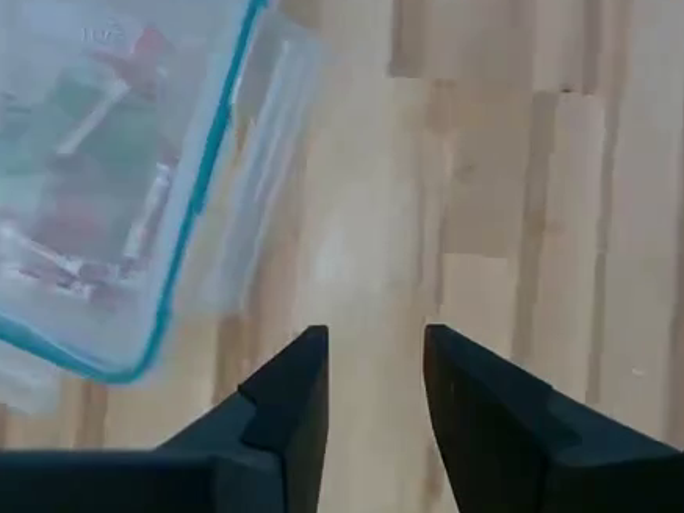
**Please tell me whether the surface at x=598, y=462 or the surface at x=3, y=363 is farther from the camera.**
It would be the surface at x=3, y=363.

**What's the camera depth reading for the surface at x=320, y=188 in centimeters?**
The surface at x=320, y=188 sits about 32.4 centimeters away.

**Is the surface at x=589, y=418 set back farther from the camera than the surface at x=149, y=157? (Y/N)**
N

**What depth would a depth sensor at the camera report for the surface at x=628, y=129 in centimeters?**
Close to 31.2 centimeters.

**What's the depth to the surface at x=558, y=125 in centimeters?**
Roughly 31.5 centimeters from the viewpoint.

**The surface at x=149, y=157 to the surface at x=589, y=418, how far in centimeters?**
Looks like 32.3 centimeters.

**Distance from the surface at x=3, y=363 to the surface at x=558, y=125 in centimeters?**
It's about 38.9 centimeters.

